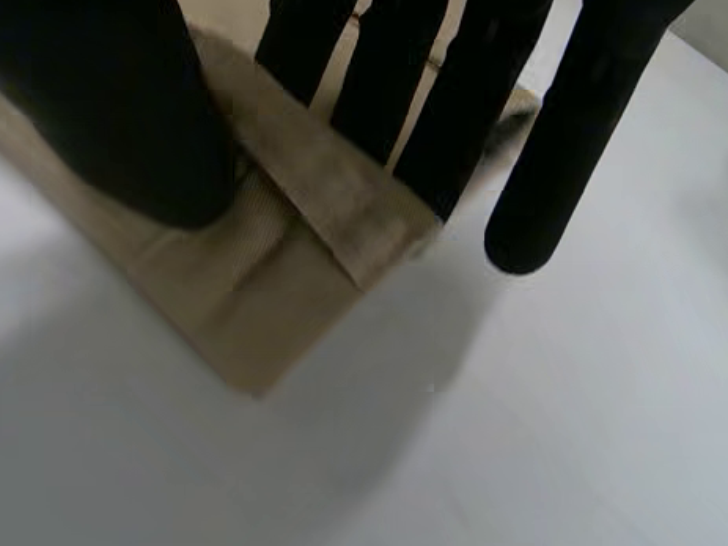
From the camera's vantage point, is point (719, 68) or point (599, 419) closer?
point (599, 419)

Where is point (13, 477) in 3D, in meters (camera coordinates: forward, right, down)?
(0.103, -0.060, 0.035)

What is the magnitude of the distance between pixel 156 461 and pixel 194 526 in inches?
0.54

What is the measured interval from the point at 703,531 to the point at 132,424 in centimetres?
14.5

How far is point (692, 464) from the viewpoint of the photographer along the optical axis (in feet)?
0.587

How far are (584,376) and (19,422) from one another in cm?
14.5

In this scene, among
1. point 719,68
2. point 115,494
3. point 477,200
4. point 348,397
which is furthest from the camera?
point 719,68

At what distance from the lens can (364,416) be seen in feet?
0.453

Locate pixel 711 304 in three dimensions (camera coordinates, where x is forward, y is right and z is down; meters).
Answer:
(0.246, 0.134, 0.012)

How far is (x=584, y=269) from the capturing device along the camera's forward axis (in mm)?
219

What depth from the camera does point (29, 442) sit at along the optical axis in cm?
10.7

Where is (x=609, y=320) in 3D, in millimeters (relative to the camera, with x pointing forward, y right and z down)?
(206, 80, 15)

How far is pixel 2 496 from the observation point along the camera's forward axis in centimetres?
10.1

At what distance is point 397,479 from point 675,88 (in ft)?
1.320

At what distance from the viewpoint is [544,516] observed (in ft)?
0.473

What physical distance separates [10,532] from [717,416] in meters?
0.197

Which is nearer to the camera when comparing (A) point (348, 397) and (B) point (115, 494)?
(B) point (115, 494)

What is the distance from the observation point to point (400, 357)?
153 mm

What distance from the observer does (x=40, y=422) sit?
0.109 meters

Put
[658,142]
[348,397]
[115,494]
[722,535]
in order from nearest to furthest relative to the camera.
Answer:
[115,494] < [348,397] < [722,535] < [658,142]

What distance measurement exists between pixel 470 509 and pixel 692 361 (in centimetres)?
11.8

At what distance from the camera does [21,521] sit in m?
0.100

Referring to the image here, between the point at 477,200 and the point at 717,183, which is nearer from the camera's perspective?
the point at 477,200
